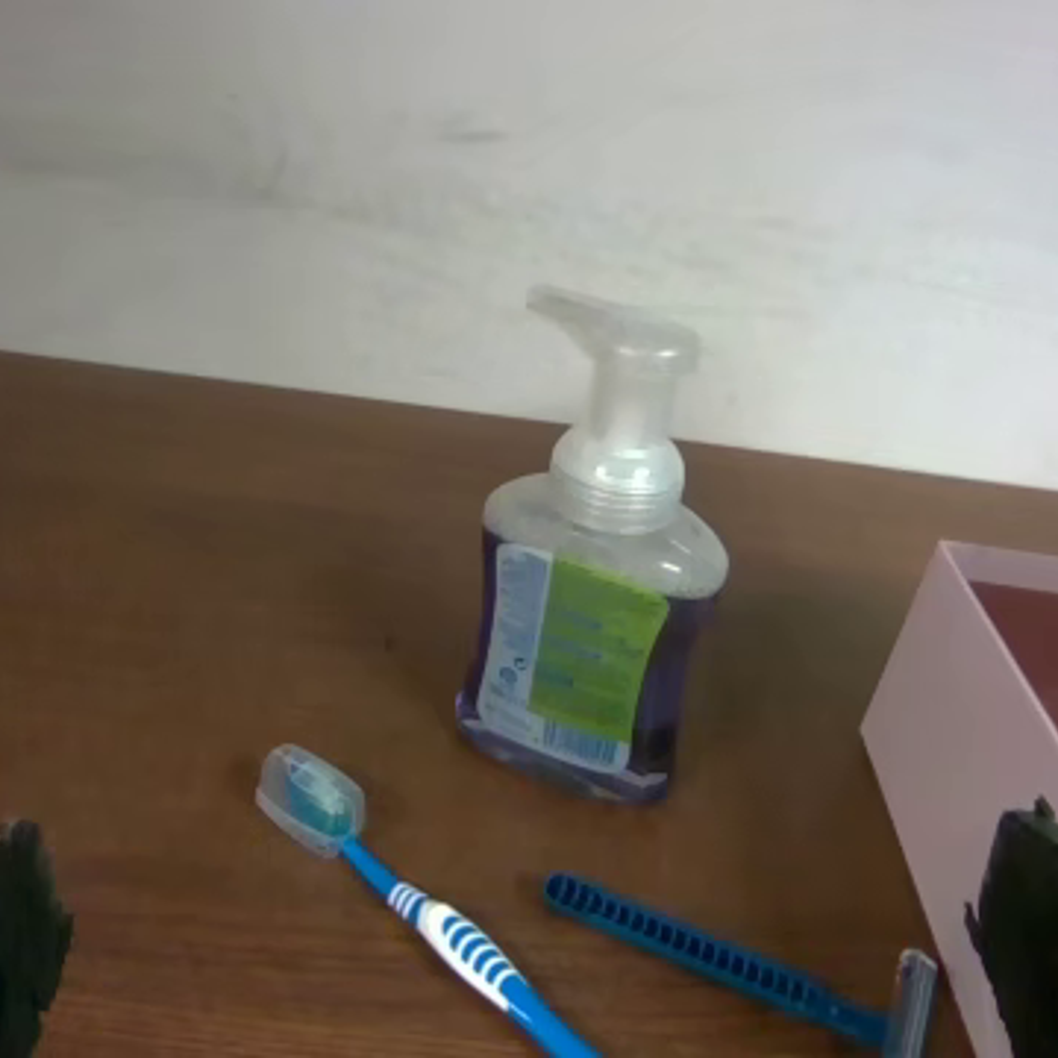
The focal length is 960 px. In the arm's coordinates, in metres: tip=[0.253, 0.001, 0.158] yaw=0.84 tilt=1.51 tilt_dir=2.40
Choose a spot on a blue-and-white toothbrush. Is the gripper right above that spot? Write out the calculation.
Blue-and-white toothbrush: pixel (312, 806)
Going straight down, the gripper lands: below the image
Gap right in the image: about -0.047 m
Gap up in the image: about 0.151 m
Image right, in the arm's axes = (cos(yaw), sin(yaw)) = (cos(0.84), sin(0.84)) = (0.667, 0.745)
Image up, in the arm's axes = (-sin(yaw), cos(yaw)) = (-0.745, 0.667)
Move = gap right * image right + gap up * image up = -0.047 * (0.667, 0.745) + 0.151 * (-0.745, 0.667) = (-0.144, 0.066) m
Target = tip + move = (0.253, 0.001) + (-0.144, 0.066) = (0.109, 0.067) m
Length of the move = sqrt((-0.144)^2 + 0.066^2) = 0.158 m
Lined up (within 0.02 m)? 0.158 >= 0.02, so no
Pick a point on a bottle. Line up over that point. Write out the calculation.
Bottle: pixel (606, 562)
Going straight down, the gripper lands: below the image
Gap right in the image: about 0.034 m
Gap up in the image: about 0.182 m
Image right, in the arm's axes = (cos(yaw), sin(yaw)) = (cos(0.84), sin(0.84)) = (0.667, 0.745)
Image up, in the arm's axes = (-sin(yaw), cos(yaw)) = (-0.745, 0.667)
Move = gap right * image right + gap up * image up = 0.034 * (0.667, 0.745) + 0.182 * (-0.745, 0.667) = (-0.113, 0.147) m
Target = tip + move = (0.253, 0.001) + (-0.113, 0.147) = (0.140, 0.148) m
Length of the move = sqrt((-0.113)^2 + 0.147^2) = 0.185 m
Lined up before moving (within 0.02 m)? 0.185 >= 0.02, so no
